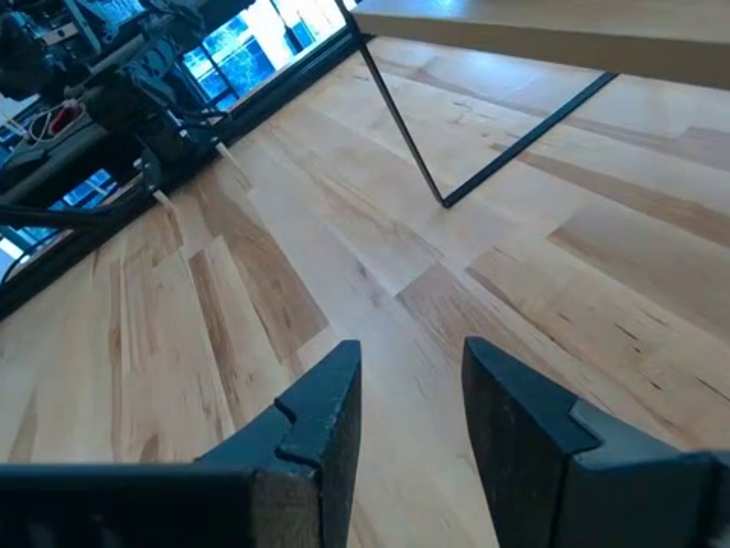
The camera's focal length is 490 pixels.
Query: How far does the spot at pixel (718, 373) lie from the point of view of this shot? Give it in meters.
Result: 0.202
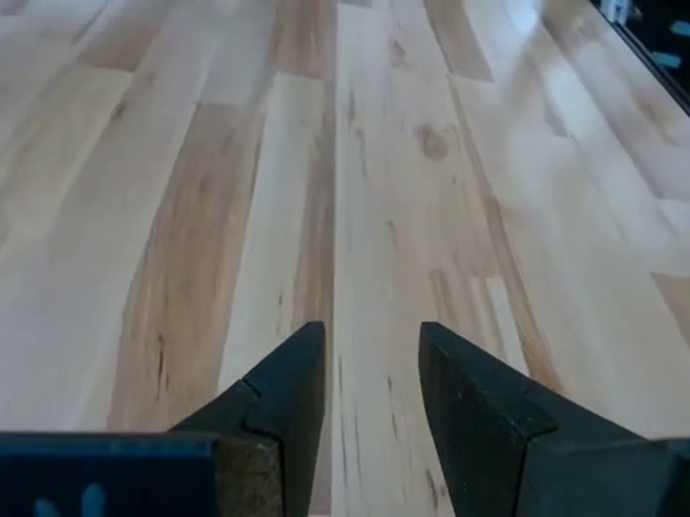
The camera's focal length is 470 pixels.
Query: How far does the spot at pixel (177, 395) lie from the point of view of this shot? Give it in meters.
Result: 0.171
